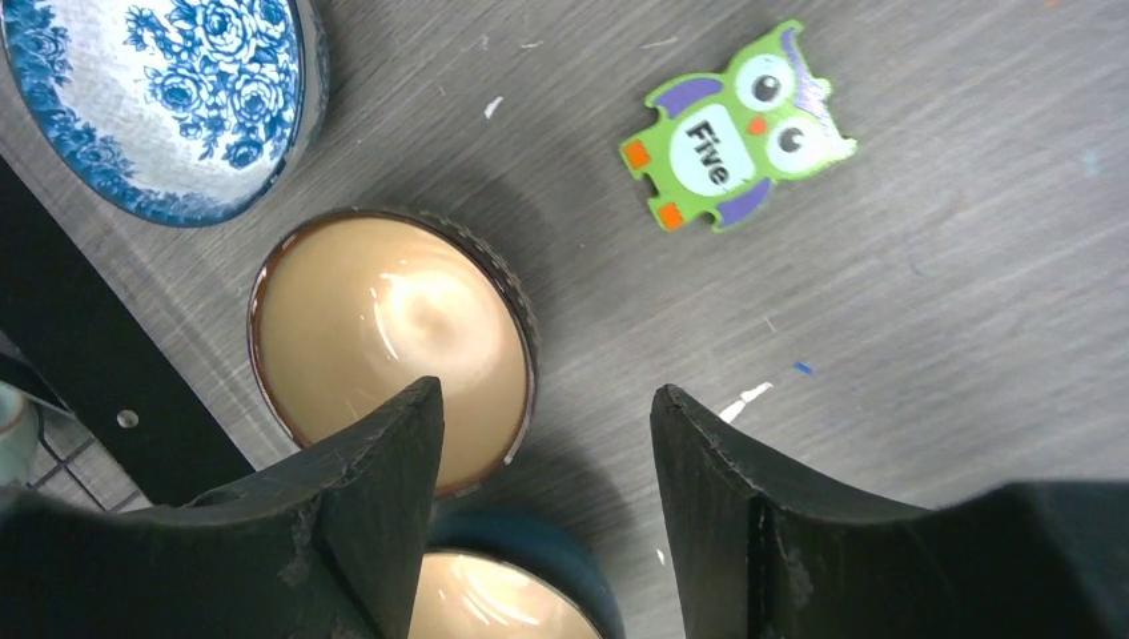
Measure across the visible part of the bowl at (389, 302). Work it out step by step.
Physical span ~ 10.8 cm
Opposite edges: (254, 289), (534, 390)
Apparent span = sqrt((534 - 254)**2 + (390 - 289)**2) = 298 px
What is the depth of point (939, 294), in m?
0.213
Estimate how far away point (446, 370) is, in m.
0.248
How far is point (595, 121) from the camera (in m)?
0.221
